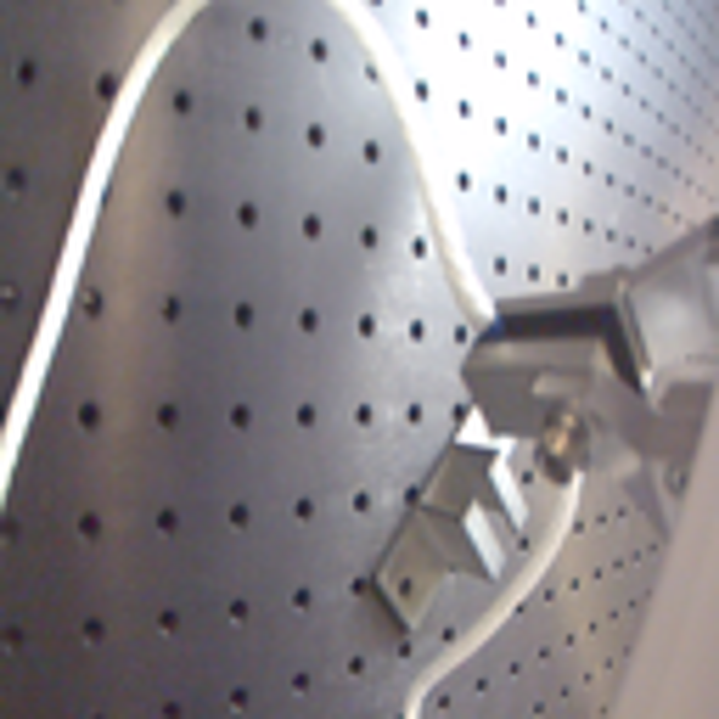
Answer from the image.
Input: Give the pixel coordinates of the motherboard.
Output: I can't find the motherboard in this picture.
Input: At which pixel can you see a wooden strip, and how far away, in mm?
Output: I don't see the wooden strip anywhere in the frame.
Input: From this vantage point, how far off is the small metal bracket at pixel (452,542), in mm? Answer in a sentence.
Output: That's 228 mm.
